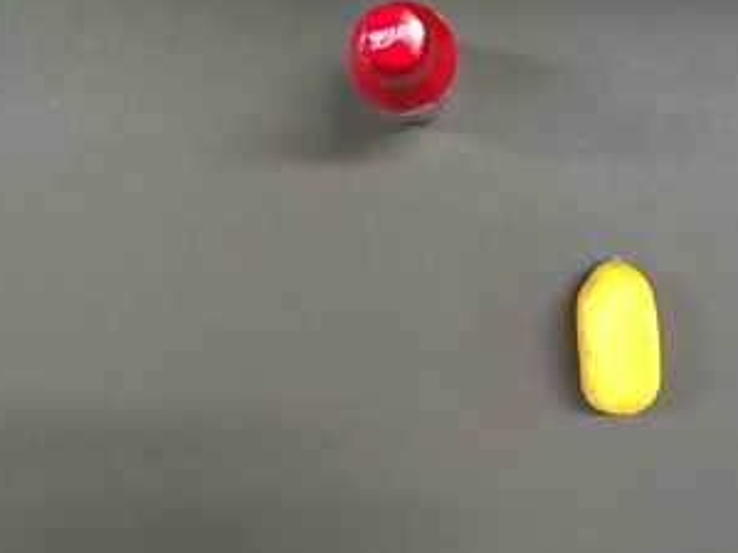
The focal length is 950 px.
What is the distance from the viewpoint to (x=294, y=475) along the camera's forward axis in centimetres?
58.1

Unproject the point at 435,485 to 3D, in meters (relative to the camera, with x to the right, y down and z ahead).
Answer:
(0.041, 0.127, 0.576)

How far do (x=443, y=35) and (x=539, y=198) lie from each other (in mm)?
158

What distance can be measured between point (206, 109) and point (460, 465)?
0.851 feet

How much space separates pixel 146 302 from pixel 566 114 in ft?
0.890

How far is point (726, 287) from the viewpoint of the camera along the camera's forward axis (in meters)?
0.552

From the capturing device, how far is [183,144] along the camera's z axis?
565 millimetres

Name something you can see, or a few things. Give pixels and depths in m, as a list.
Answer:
- bottle [406, 65]: 0.389 m

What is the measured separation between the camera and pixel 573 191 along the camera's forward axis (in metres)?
0.552

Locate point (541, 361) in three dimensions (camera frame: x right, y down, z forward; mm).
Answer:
(104, 51, 564)

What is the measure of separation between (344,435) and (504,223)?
160 millimetres

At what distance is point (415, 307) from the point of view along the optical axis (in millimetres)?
566

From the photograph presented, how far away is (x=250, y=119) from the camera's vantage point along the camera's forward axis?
0.560 m

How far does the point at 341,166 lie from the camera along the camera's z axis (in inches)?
22.04

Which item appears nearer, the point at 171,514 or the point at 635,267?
the point at 635,267

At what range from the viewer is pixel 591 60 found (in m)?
0.544
